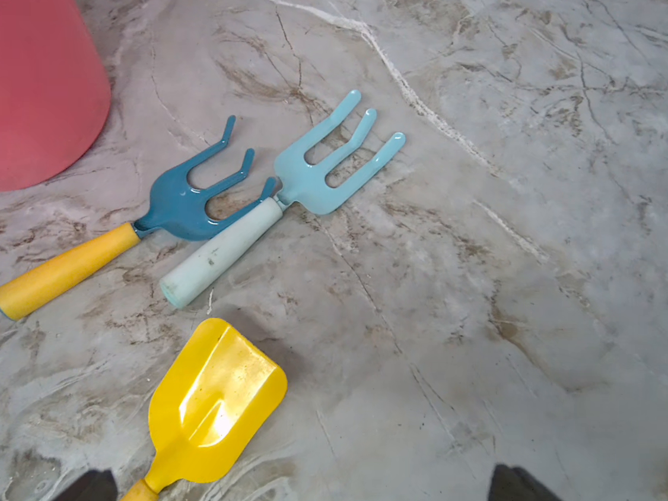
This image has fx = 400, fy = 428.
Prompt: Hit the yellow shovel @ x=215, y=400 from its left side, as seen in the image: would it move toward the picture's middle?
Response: yes

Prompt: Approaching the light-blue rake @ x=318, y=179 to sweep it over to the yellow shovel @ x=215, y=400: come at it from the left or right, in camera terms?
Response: right

